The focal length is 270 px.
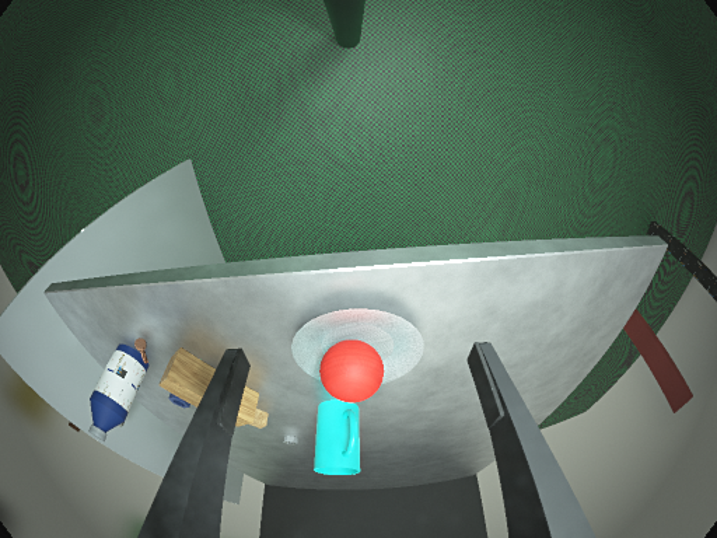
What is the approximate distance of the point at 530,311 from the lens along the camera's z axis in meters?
0.281

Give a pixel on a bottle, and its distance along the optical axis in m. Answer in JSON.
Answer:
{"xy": [116, 390], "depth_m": 0.265}

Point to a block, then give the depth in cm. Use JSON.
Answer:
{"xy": [195, 380], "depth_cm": 30.1}

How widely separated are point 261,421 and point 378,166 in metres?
0.994

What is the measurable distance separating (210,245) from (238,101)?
68.8cm

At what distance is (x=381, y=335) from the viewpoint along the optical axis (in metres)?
0.286

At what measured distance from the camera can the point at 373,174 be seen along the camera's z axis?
1.093 m

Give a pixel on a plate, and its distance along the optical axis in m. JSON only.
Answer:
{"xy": [366, 327], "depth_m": 0.278}

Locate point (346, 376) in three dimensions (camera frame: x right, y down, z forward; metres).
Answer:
(-0.011, 0.098, 0.237)

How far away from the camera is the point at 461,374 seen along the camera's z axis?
0.353m

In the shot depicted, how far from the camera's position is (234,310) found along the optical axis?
0.878 ft

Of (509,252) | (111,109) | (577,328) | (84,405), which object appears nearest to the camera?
(509,252)

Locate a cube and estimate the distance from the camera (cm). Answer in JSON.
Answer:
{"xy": [259, 419], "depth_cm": 40.5}

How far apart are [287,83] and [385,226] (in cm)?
75.7

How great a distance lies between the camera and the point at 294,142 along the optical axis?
1.001 m

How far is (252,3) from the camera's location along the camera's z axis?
2.063 ft

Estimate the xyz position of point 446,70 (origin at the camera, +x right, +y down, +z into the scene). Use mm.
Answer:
(340, -769, 825)

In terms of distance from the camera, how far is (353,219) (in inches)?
47.92

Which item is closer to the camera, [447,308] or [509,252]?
[509,252]

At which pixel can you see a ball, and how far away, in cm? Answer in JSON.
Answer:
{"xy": [352, 370], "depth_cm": 23.8}

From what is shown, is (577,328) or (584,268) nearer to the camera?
(584,268)

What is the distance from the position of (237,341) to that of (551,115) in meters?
1.422

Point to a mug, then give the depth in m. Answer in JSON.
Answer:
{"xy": [338, 439], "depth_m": 0.332}
